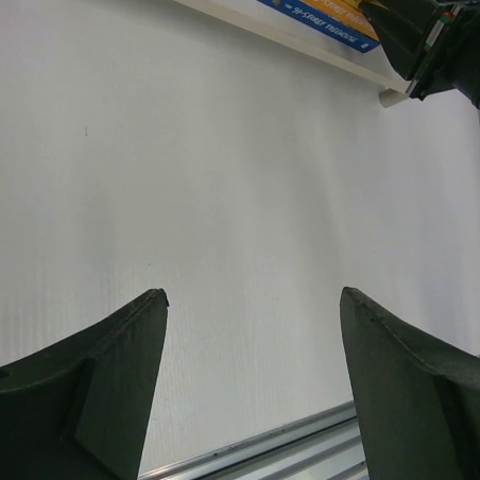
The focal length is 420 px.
- You're trying to reach the yellow book at pixel (342, 16). Move left or right?
= right
- How far does the hand have to reach forward to get level with the yellow book at pixel (342, 16)? Give it in metres. Leave out the unit.
= 0.349
